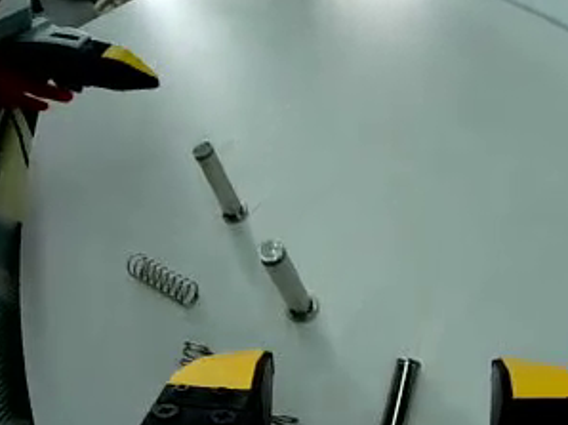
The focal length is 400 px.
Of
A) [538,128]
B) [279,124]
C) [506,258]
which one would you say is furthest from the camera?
[279,124]

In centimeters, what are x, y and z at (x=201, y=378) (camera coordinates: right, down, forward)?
(-2.3, 4.3, 9.8)

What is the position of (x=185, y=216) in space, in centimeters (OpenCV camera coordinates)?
(-6.7, 0.4, 27.0)

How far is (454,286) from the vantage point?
0.194 m

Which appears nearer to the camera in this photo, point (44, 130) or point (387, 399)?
point (387, 399)

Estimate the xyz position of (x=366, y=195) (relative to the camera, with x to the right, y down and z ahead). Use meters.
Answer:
(0.051, -0.010, 0.245)

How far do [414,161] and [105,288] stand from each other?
8.72 inches

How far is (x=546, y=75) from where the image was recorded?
0.909ft

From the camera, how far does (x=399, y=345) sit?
0.601 ft

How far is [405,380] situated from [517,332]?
0.061 metres

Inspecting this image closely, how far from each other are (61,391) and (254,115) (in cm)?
25.1

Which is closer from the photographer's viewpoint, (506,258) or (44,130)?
(506,258)

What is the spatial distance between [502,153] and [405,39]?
0.575 feet

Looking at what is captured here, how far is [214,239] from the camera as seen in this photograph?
0.252 meters

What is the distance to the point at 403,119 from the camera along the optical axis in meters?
0.279

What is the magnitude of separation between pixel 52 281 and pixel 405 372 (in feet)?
0.807

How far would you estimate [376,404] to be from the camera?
168 millimetres

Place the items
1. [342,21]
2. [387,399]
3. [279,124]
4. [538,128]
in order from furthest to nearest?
[342,21] > [279,124] > [538,128] > [387,399]

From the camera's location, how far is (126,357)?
21.4 cm

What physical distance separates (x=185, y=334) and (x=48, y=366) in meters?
0.108

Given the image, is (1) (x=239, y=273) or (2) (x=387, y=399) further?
(1) (x=239, y=273)

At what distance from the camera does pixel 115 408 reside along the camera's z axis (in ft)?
0.640

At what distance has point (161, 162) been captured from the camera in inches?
12.31
